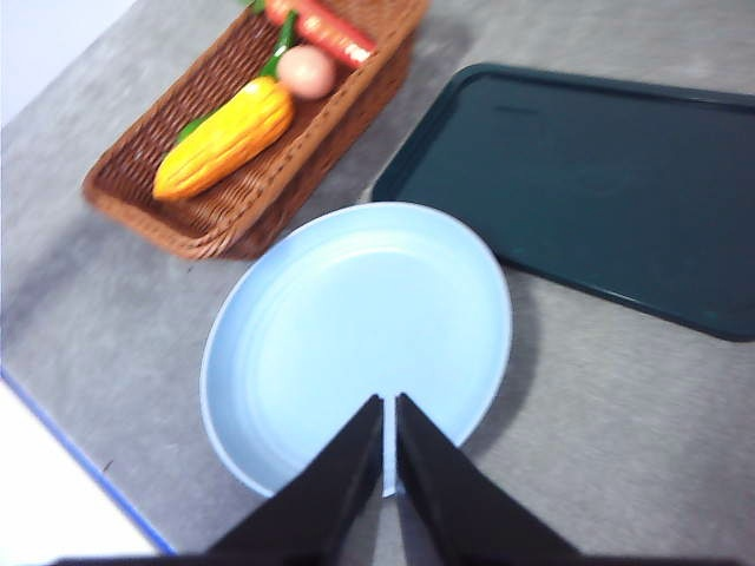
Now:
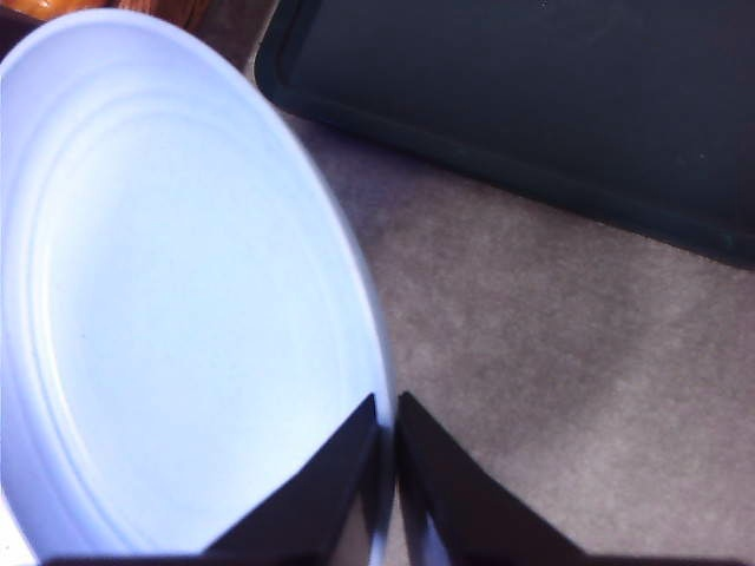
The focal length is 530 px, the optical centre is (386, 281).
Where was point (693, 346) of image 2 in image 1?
[691, 393]
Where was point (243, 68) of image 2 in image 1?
[361, 194]
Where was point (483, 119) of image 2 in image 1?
[534, 234]
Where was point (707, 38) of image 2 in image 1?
[692, 195]
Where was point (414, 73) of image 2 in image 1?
[486, 204]
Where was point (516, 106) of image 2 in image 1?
[558, 228]
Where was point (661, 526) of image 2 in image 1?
[671, 533]
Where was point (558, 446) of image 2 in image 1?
[586, 466]
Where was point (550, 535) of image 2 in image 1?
on the gripper
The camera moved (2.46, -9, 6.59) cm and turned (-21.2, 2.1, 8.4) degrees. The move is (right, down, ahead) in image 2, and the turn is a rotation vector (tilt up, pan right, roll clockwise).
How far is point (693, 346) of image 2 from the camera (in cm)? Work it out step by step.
In image 1: (691, 393)
Lens distortion: small
Without the rotation = (691, 393) rotated by (21.2, -2.1, -8.4) degrees = (666, 151)
Parallax in y = 151 - 346 = -195 px
Pixels from centre = 151 - 281 = -130 px
Depth = (focal length * move down - pixels from centre * move ahead) / parallax = (530 * (-9) - (-130) * 6.59) / (-195) = (-4770 - (-856.7)) / (-195) = -3913.3 / (-195) = 20.1 cm
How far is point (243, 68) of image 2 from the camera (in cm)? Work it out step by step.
In image 1: (361, 194)
Lens distortion: small
Without the rotation = (361, 194) rotated by (21.2, -2.1, -8.4) degrees = (306, -24)
Parallax in y = -24 - 68 = -92 px
Pixels from centre = -24 - 281 = -305 px
Depth = (focal length * move down - pixels from centre * move ahead) / parallax = (530 * (-9) - (-305) * 6.59) / (-92) = (-4770 - (-2009.95)) / (-92) = -2760.05 / (-92) = 30.0 cm
